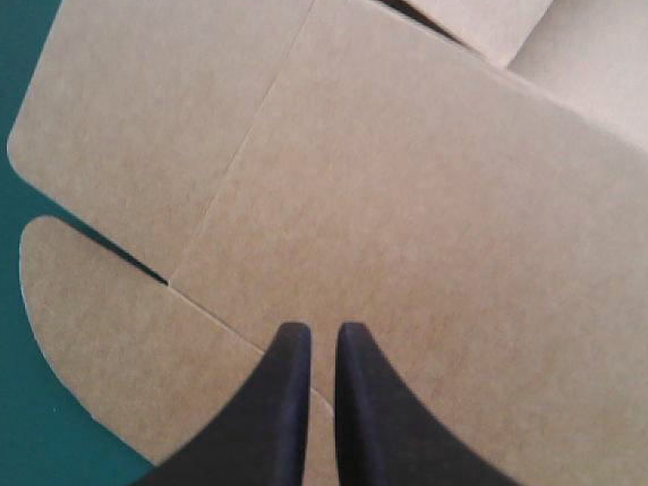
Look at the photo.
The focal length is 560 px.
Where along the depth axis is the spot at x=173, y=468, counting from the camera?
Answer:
Maybe 7.0 centimeters.
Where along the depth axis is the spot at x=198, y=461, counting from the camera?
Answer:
Maybe 7.1 centimeters.
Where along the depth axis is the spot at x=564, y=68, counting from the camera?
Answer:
Maybe 32.8 centimeters.
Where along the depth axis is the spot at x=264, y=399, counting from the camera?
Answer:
Maybe 8.8 centimeters.
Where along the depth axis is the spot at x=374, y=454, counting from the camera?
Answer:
Maybe 7.4 centimeters.
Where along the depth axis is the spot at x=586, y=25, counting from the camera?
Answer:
Maybe 33.3 centimeters.
